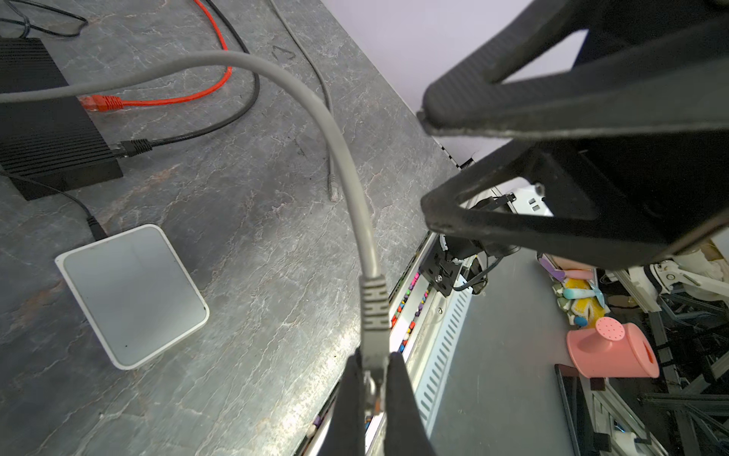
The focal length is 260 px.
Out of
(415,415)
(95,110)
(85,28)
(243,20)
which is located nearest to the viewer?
(415,415)

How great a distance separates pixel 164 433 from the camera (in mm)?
212

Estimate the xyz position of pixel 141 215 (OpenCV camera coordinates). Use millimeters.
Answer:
(-232, -9, 261)

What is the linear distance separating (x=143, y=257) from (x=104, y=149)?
0.11 m

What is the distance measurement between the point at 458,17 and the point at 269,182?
0.53m

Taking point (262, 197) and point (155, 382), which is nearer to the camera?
point (155, 382)

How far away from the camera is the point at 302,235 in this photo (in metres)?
0.35

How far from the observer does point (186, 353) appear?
0.24 metres

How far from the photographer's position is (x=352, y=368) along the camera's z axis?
0.08 m

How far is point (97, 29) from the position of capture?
309mm

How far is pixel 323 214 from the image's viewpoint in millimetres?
379

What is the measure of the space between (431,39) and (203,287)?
0.64m

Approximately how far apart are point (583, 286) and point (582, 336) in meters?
0.17

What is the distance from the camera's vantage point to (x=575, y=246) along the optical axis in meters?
0.10

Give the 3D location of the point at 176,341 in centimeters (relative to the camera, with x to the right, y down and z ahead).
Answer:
(-16.7, 9.5, 22.1)

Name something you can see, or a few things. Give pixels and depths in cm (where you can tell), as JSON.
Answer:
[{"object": "plug", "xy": [374, 308], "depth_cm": 8.0}, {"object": "switch", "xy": [43, 130]}]

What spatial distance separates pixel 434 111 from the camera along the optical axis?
0.07 meters

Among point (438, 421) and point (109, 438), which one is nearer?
point (109, 438)
